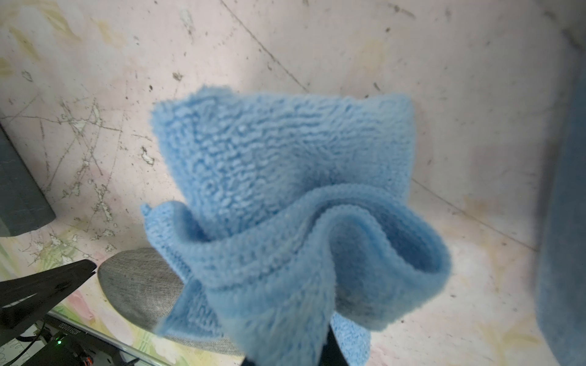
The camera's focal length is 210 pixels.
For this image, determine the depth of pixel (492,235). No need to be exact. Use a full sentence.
Seen from the camera, pixel (492,235) lies at a depth of 10 centimeters.
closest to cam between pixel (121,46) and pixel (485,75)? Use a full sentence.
Of pixel (121,46) and pixel (485,75), the camera is closer to pixel (485,75).
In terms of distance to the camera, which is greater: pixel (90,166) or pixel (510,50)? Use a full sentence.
Of pixel (90,166) and pixel (510,50), the one farther from the camera is pixel (90,166).
